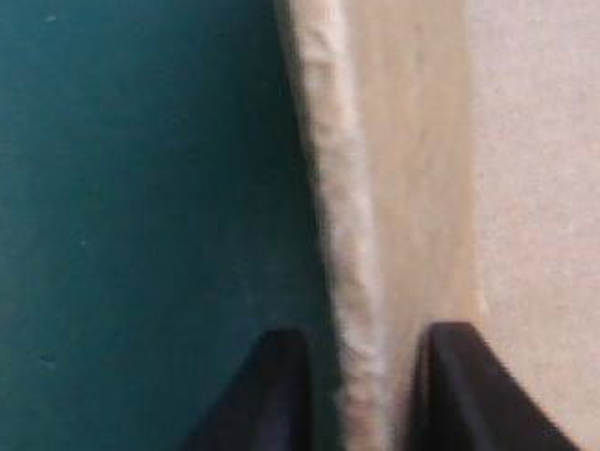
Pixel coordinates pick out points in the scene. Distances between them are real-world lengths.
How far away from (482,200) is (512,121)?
0.018m

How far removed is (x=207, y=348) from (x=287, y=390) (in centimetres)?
10.3

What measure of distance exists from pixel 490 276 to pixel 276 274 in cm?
4.6

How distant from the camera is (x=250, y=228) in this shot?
0.634ft

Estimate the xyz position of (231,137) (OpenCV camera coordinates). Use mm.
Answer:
(-14, -18, 187)

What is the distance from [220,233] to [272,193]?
14mm

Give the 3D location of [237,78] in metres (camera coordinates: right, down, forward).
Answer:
(-0.013, -0.030, 0.184)

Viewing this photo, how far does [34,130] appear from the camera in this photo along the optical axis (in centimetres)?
18.5

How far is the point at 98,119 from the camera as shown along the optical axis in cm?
18.5

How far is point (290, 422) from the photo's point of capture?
0.097m

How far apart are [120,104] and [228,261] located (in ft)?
0.130

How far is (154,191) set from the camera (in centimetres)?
19.0

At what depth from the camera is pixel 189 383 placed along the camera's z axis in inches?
7.98

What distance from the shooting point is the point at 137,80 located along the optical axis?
0.600 ft

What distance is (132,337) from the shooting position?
0.199m

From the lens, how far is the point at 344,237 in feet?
0.304

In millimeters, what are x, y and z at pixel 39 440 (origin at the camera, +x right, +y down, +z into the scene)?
(-55, 46, 205)

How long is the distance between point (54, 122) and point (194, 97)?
2.8 centimetres
